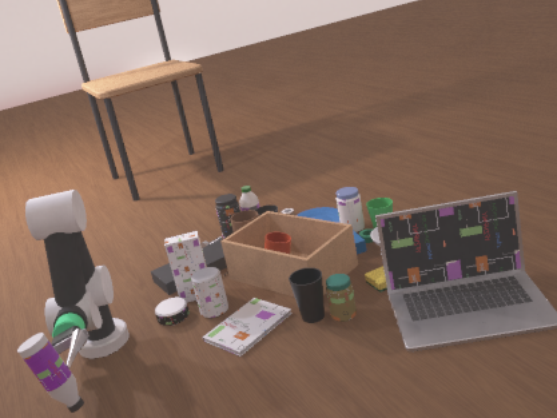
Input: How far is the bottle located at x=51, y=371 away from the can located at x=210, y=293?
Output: 0.46 m
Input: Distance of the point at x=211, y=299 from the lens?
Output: 1.53 m from the camera.
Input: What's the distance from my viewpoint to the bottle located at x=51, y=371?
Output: That's 1.14 m.
